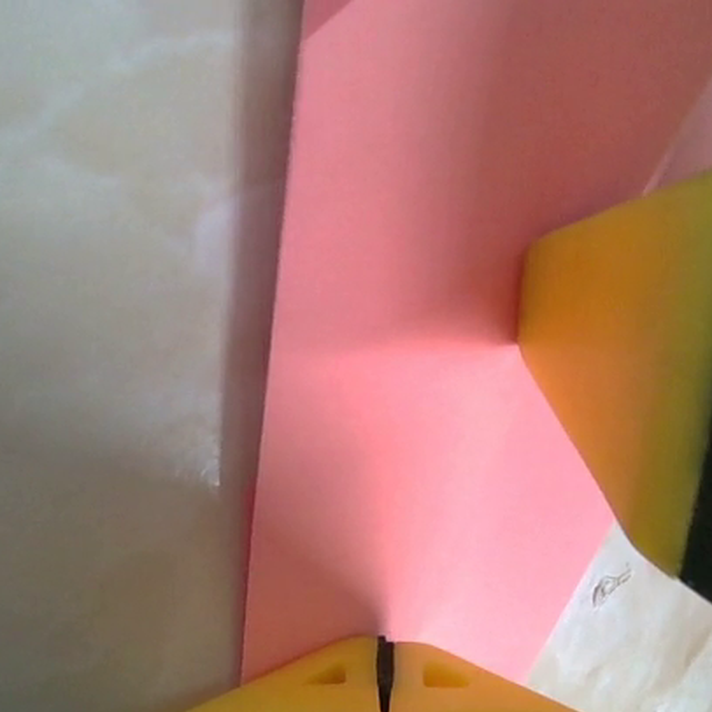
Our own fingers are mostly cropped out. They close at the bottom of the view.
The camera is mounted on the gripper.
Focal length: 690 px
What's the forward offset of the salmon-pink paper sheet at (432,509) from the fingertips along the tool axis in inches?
0.4 inches
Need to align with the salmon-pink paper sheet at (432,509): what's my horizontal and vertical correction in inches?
0.2 inches to the right, 0.8 inches up
